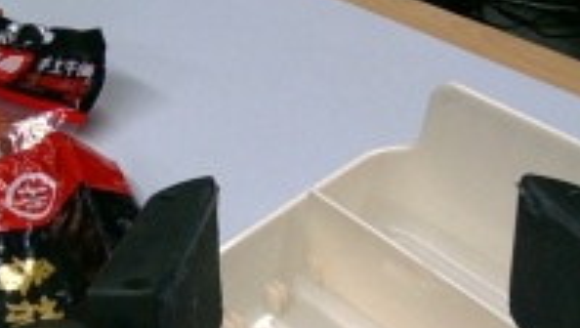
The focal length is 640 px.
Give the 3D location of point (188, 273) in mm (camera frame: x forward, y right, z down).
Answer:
(78, -12, 13)

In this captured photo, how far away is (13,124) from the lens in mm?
386

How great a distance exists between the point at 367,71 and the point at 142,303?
39.3cm

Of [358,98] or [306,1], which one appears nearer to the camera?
[358,98]

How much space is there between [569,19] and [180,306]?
2.023 meters

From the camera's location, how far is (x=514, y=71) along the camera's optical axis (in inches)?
17.46

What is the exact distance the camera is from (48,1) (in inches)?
21.32

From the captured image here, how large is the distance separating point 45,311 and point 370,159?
0.161 metres

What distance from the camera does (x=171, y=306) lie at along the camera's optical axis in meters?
0.070

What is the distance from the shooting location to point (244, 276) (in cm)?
26.8

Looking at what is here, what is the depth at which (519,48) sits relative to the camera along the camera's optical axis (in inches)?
19.09

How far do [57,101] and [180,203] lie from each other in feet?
1.085

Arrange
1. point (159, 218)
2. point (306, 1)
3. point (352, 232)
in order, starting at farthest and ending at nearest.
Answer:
point (306, 1) > point (352, 232) > point (159, 218)

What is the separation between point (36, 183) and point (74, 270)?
0.203 ft

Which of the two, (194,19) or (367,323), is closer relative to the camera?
(367,323)

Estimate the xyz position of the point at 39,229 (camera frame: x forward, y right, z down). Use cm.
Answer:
(31.7, -12.3, 3.3)

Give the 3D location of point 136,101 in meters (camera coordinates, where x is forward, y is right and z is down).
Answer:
(0.428, -0.102, -0.042)

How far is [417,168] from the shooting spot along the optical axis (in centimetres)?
29.7

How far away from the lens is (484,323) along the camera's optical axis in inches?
8.82

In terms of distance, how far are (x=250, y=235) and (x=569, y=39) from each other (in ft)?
5.761

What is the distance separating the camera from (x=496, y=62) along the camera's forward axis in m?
0.453

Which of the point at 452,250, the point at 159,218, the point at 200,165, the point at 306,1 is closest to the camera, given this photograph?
the point at 159,218

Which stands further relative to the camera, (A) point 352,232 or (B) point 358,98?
(B) point 358,98
